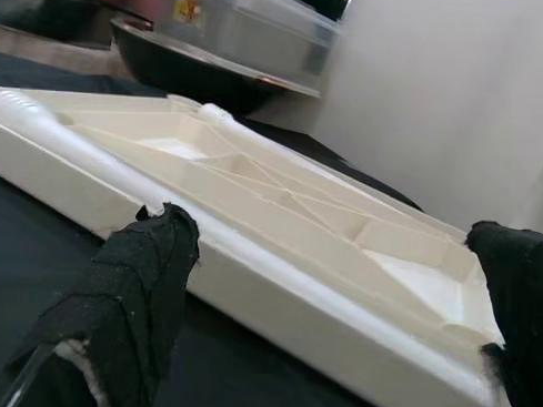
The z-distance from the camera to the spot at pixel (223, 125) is 52 cm.
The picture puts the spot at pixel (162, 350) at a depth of 8 cm.
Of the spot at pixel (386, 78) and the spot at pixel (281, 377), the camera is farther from the spot at pixel (386, 78).
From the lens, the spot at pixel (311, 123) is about 91 cm away.
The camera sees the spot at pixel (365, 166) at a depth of 81 cm.
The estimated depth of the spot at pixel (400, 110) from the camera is 76 cm.
